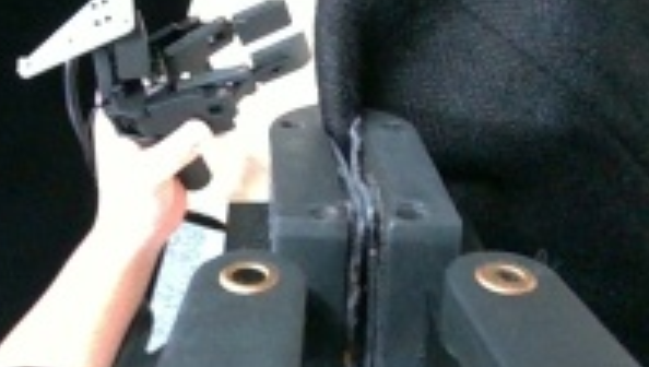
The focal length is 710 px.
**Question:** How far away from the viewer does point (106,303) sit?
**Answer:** Maybe 0.472m.

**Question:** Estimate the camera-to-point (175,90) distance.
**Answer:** Looks like 0.434m.

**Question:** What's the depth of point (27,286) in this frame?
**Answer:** 1.309m from the camera.

